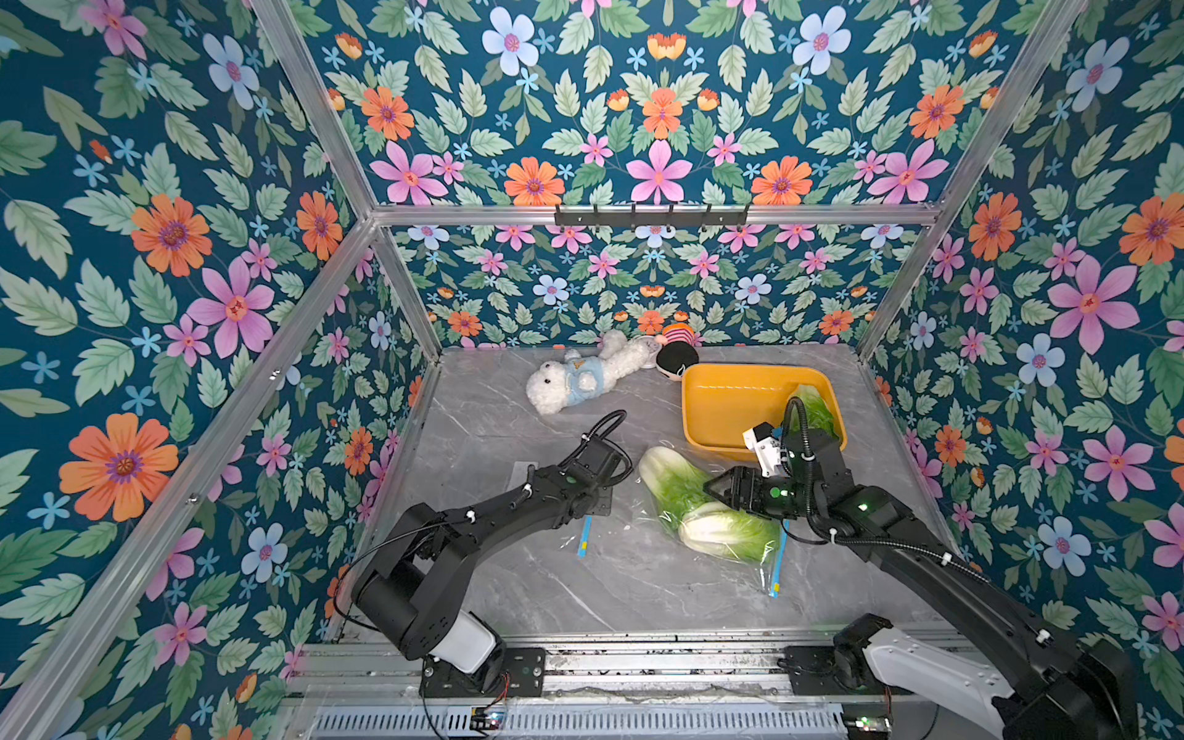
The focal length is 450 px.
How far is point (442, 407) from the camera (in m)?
1.107
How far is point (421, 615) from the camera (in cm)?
43.7
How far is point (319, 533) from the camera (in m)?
0.830
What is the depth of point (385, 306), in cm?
104.8
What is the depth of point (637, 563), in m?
0.873
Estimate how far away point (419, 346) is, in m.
1.211
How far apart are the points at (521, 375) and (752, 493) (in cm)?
71.2
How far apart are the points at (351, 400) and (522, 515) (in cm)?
60.4
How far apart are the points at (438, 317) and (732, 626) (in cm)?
99.3
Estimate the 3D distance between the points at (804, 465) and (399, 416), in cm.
94.4
